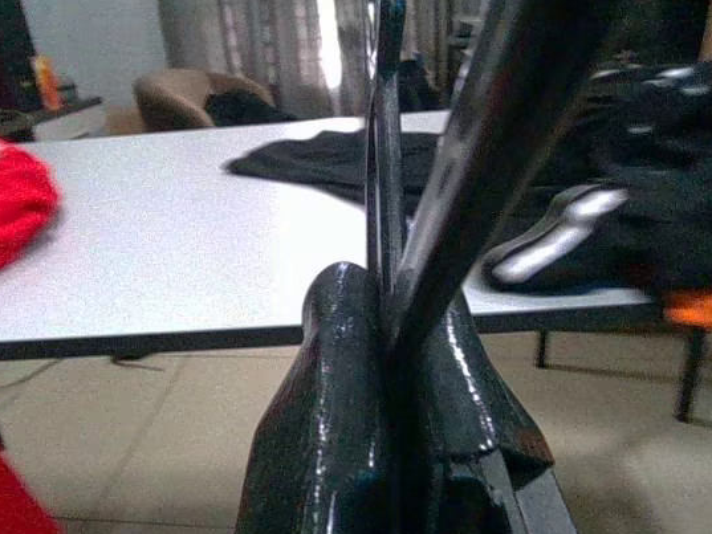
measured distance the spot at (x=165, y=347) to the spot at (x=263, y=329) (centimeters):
6.7
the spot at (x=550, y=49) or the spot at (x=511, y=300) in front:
spot at (x=550, y=49)
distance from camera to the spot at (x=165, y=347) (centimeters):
35.6
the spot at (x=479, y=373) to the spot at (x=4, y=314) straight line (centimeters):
41.8
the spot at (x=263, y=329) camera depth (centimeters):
35.3
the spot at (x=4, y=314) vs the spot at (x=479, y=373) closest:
spot at (x=479, y=373)
